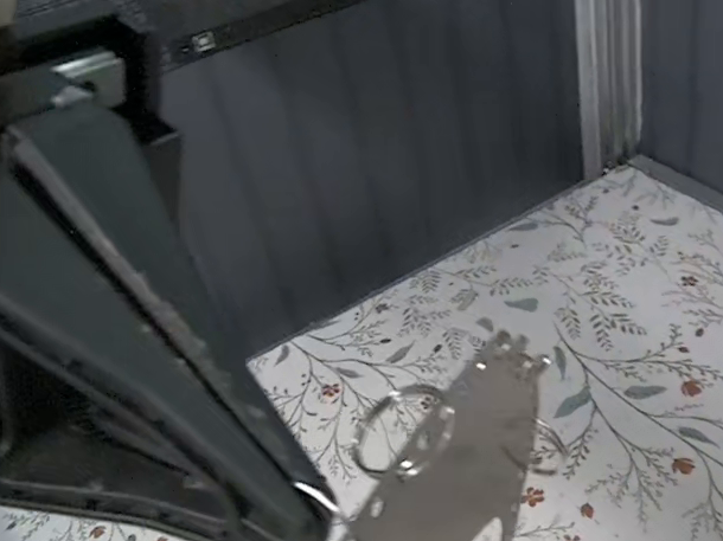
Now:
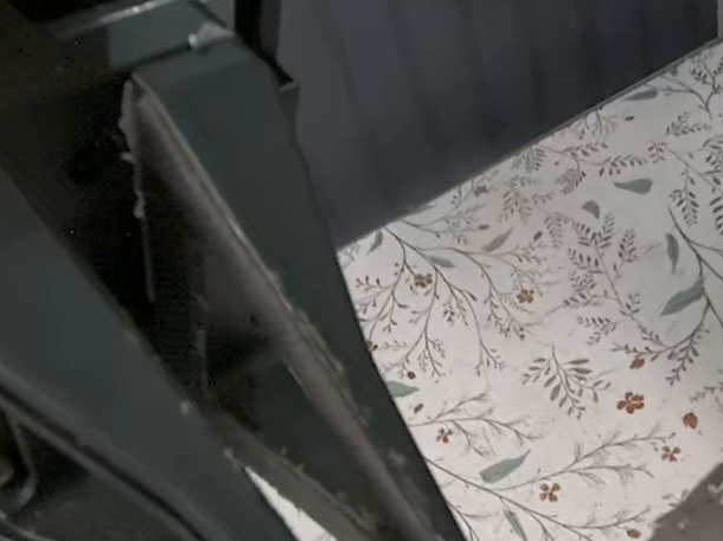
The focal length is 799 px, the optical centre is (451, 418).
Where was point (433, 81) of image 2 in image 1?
[334, 209]
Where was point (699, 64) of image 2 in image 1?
[572, 201]
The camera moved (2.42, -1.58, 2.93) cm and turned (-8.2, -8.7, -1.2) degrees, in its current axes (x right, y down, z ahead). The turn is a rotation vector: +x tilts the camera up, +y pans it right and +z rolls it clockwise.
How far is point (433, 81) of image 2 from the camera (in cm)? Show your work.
Match in image 1: (334, 209)
Lens distortion: small, but non-square pixels can throw off triangulation
Depth: about 71.7 cm
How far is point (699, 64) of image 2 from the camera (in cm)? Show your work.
Match in image 1: (572, 201)
Lens distortion: small, but non-square pixels can throw off triangulation
Depth: about 71.4 cm
